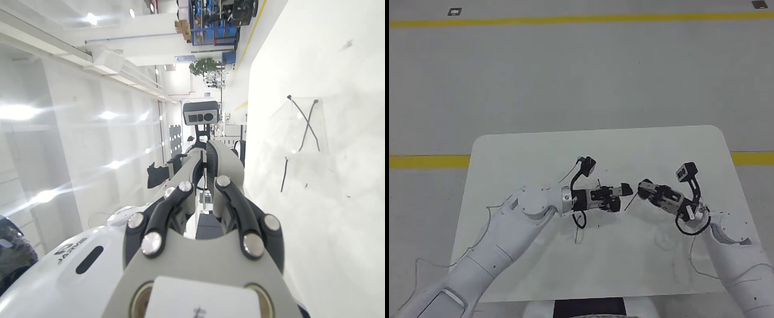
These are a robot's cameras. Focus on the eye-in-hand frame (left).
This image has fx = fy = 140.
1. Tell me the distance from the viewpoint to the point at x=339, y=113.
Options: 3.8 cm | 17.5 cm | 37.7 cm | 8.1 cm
17.5 cm
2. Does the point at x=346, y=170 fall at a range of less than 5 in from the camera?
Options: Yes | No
No
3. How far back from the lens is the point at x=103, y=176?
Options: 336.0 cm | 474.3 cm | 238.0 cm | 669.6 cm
669.6 cm
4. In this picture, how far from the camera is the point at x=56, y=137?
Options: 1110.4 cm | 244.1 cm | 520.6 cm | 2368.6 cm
520.6 cm
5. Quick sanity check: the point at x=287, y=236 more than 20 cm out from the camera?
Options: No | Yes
Yes
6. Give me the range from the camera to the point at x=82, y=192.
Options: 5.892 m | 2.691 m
5.892 m
